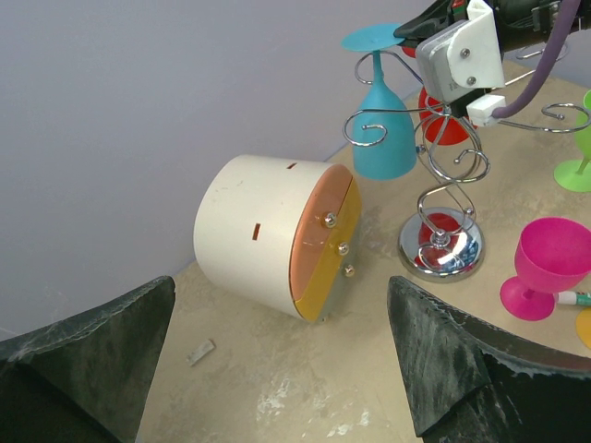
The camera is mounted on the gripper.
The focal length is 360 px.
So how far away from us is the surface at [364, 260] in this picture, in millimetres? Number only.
674
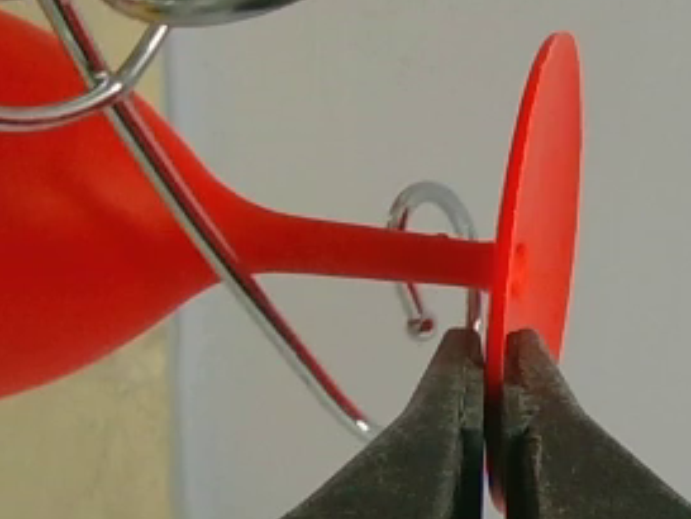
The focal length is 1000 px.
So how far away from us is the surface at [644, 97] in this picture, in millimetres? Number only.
446
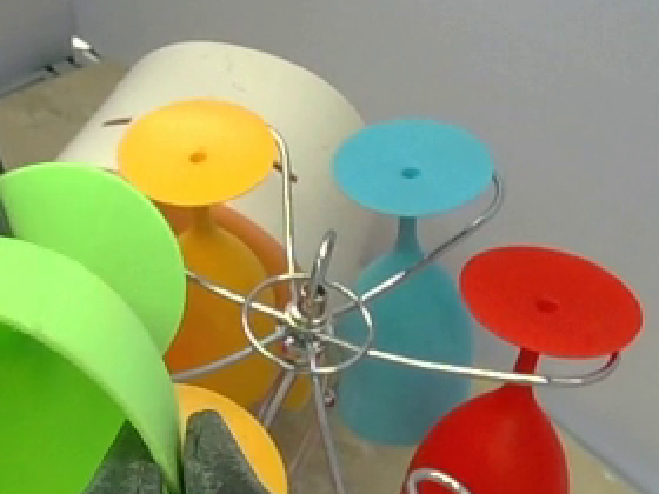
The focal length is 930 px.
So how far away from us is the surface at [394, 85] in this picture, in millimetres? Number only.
789
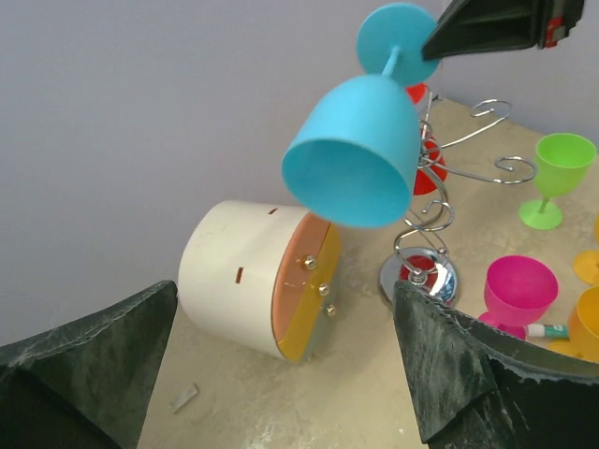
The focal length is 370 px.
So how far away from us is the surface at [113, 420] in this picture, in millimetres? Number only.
98
